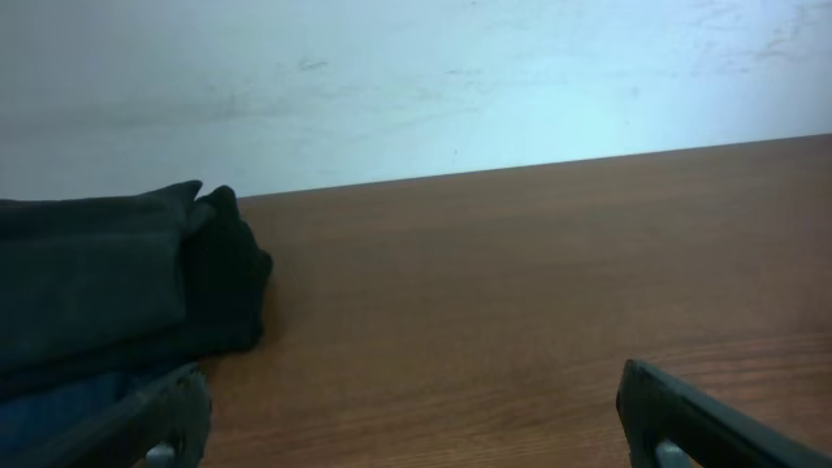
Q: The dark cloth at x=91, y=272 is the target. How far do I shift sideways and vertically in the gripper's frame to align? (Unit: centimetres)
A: 21.5 to the left and 7.1 down
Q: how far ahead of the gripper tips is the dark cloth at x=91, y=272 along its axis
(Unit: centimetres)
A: 16.5
